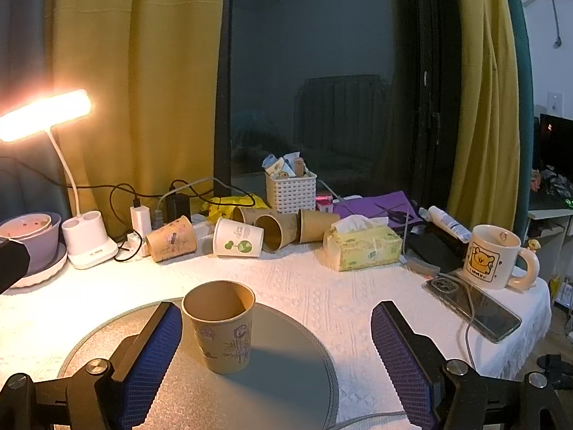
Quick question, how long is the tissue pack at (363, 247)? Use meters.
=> about 0.139 meters
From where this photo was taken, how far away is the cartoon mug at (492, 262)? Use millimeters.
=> about 411 millimeters
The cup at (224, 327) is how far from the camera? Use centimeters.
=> about 26.6 centimeters
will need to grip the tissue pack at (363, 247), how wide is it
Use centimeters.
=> about 9.7 centimeters
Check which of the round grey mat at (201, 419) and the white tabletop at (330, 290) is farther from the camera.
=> the white tabletop
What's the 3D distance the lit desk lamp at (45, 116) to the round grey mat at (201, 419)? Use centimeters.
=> about 44.9 centimeters
